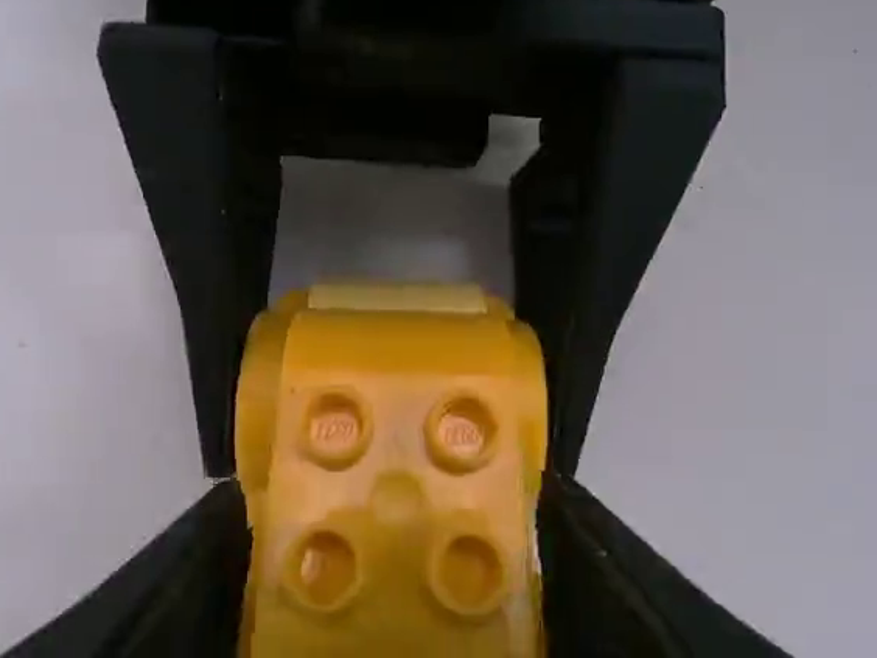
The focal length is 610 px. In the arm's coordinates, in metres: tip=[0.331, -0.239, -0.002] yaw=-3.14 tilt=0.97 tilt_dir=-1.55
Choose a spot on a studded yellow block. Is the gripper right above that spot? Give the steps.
Studded yellow block: at (398, 433)
Where the gripper would land: (395, 511)
Offset right in the picture ≈ 0.001 m
Offset up in the picture ≈ 0.008 m
Picture right, in the arm's axes = (cos(yaw), sin(yaw)) = (cos(-3.14), sin(-3.14)) = (-1.000, -0.002)
Picture up, in the arm's axes = (-sin(yaw), cos(yaw)) = (0.002, -1.000)
Move = offset right * picture right + offset up * picture up = 0.001 * (-1.000, -0.002) + 0.008 * (0.002, -1.000) = (-0.001, -0.008) m
Target = tip + move = (0.331, -0.239) + (-0.001, -0.008) = (0.330, -0.247) m
Distance to move = sqrt((-0.001)^2 + (-0.008)^2) = 0.008 m
Lined up (within 0.02 m)? 0.008 < 0.02, so yes
